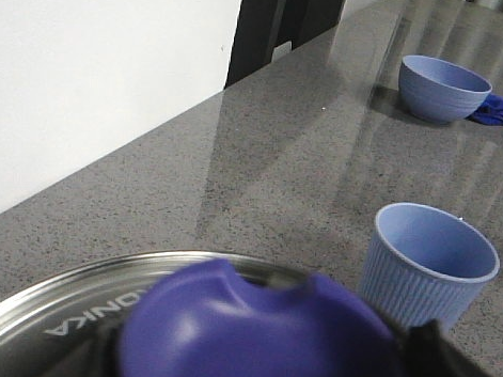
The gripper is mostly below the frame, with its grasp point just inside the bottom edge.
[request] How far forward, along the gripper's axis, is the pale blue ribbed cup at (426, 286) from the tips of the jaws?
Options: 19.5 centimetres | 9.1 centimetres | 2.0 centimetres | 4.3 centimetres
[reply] 19.5 centimetres
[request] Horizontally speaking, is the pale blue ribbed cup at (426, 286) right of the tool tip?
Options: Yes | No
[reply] Yes
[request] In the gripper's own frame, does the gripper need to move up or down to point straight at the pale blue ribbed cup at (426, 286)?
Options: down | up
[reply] down
